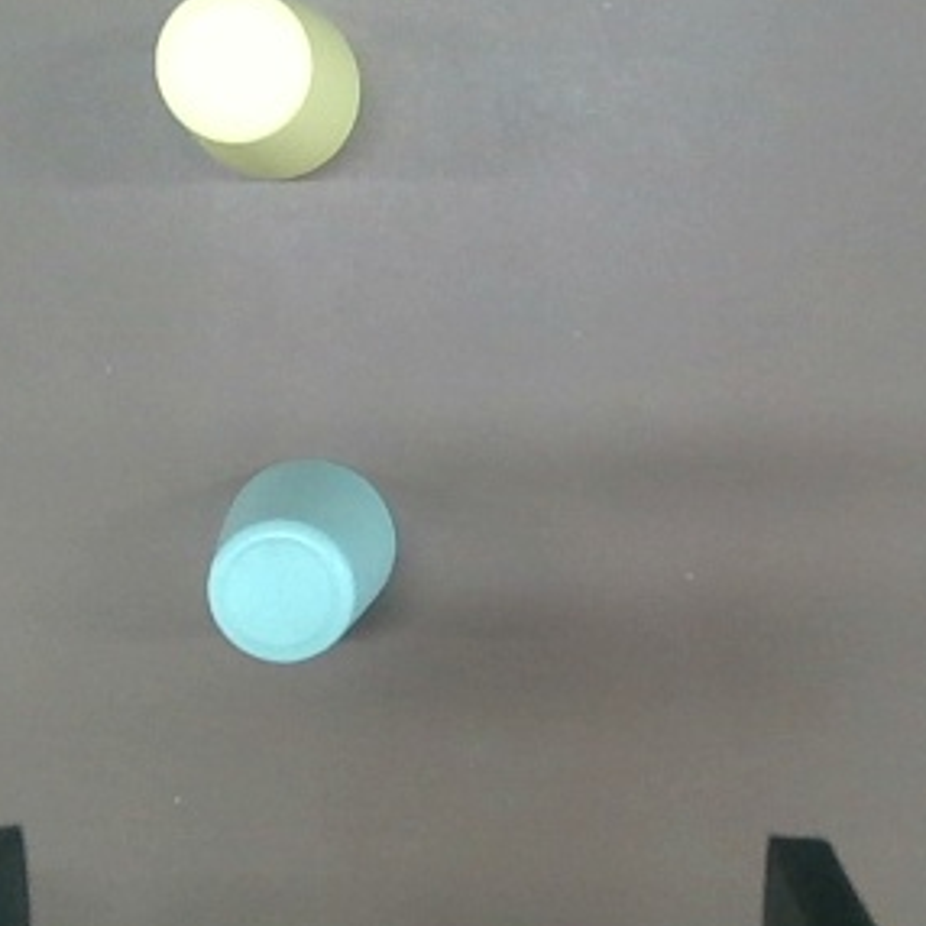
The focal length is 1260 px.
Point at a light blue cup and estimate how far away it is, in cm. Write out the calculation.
Pixel: (305, 548)
Edges: (225, 524), (373, 598)
Apparent span = √((373 - 225)² + (598 - 524)²) = 165 px
Actual span ≈ 6.5 cm
Distance = focal length × actual span / apparent span = 1260 × 6.5 / 165 = 49.6 cm
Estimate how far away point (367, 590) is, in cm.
51.3
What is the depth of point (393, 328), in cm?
54.6
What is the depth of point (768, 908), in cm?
14.9
